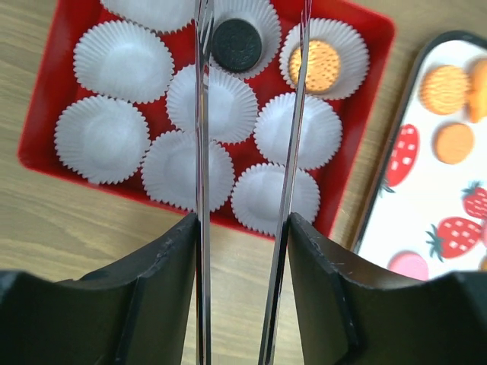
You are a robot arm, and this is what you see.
If the jaws kept going straight ahead, would they pass within 0.048 metres of the orange round cookie at pixel (323, 57)? Reply YES or NO.

NO

what's the forward distance to the tray at pixel (424, 198) from the fingertips along the gripper's axis
Answer in m. Round it.

0.11 metres

Is the separation between the red box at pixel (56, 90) and the tool tip below 0.09 metres? Reply YES or NO.

NO

Along the gripper's forward direction, how far do the fingertips have left to the orange round cookie at pixel (323, 57) in m? Round it.

0.19 metres

